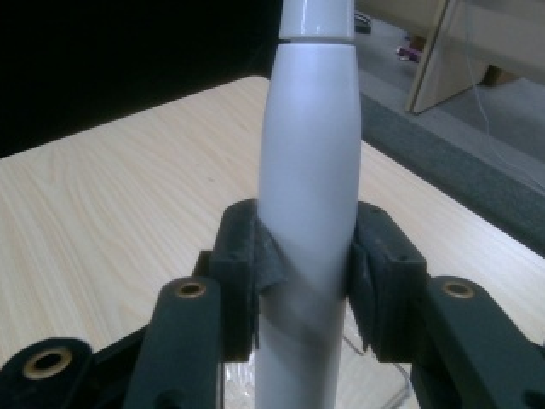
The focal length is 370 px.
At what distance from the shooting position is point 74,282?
0.331 meters

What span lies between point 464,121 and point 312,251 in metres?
1.992

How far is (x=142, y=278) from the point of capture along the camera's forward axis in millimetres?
337

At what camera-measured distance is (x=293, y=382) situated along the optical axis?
100 mm

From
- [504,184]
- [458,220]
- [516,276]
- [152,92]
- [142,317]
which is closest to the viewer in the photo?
[142,317]

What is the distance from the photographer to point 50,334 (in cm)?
29.6

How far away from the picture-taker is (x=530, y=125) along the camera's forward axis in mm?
1812

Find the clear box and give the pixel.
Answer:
(367, 377)

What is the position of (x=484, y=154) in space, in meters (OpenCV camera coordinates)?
(0.936, -0.222, 1.641)

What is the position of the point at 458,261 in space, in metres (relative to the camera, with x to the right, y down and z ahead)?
(0.185, 0.057, 0.368)

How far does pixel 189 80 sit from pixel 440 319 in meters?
0.818

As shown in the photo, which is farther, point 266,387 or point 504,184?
point 504,184

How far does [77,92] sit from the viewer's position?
650mm

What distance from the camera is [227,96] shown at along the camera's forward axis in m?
0.563

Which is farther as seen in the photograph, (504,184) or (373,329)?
(504,184)

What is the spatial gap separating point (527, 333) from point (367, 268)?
320 mm

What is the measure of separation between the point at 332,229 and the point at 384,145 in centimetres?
167.1

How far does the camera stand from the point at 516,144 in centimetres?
170.0
